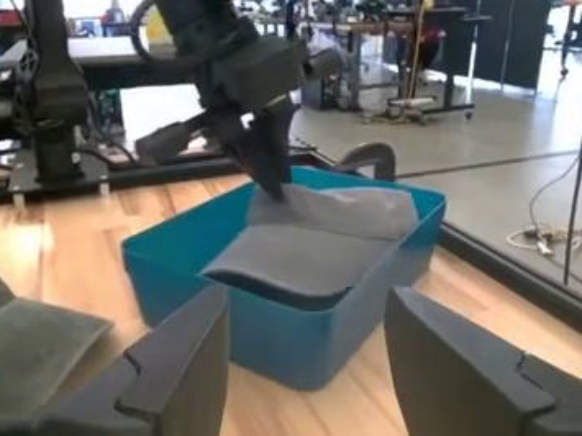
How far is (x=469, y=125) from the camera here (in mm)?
4778

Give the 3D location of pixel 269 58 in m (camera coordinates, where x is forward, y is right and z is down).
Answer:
(0.368, -0.015, -0.111)

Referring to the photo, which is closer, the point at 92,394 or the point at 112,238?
the point at 92,394

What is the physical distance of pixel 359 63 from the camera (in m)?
5.029

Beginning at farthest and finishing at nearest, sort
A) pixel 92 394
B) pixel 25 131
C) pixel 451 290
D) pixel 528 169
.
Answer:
pixel 528 169 → pixel 25 131 → pixel 451 290 → pixel 92 394

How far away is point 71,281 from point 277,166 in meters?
0.224

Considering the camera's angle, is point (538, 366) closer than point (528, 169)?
Yes

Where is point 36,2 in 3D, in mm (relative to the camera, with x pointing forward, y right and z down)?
(587, -290, -246)

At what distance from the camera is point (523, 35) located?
4.986 meters

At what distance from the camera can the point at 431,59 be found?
5.062 meters

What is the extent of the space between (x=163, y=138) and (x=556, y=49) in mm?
5815

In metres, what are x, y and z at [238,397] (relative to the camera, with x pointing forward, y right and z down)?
(0.347, -0.035, 0.118)

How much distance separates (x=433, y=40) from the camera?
4.940 m

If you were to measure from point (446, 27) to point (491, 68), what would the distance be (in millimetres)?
657

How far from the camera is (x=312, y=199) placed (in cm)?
44.4

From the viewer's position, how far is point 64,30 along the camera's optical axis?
617 millimetres

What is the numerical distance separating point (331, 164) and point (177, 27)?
0.418 meters

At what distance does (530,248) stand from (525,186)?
970 millimetres

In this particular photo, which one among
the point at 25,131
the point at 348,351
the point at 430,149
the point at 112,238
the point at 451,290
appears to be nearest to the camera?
the point at 348,351

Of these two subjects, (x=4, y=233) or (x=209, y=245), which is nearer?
(x=209, y=245)

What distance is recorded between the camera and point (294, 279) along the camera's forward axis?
401mm

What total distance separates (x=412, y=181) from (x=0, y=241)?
3061mm

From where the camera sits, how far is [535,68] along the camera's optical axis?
5.028 meters
